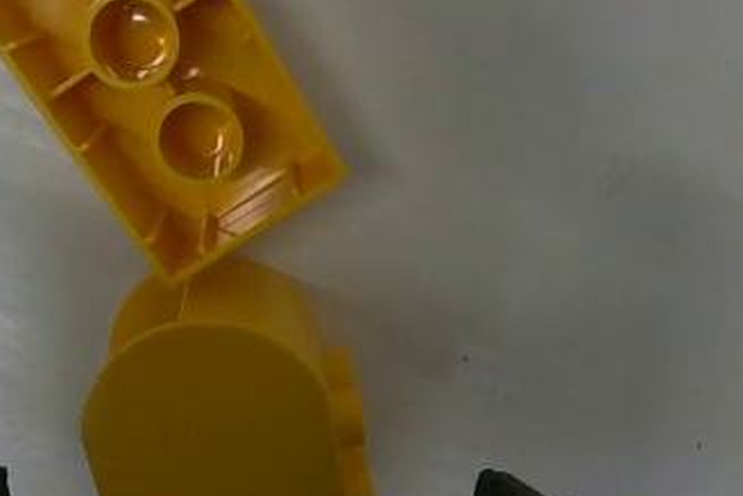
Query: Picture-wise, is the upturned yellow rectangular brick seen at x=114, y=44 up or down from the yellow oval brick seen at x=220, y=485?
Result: up
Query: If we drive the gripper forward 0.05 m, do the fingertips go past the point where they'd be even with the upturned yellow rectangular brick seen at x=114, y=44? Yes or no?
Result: Yes
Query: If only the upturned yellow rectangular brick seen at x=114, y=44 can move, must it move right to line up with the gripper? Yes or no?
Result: Yes
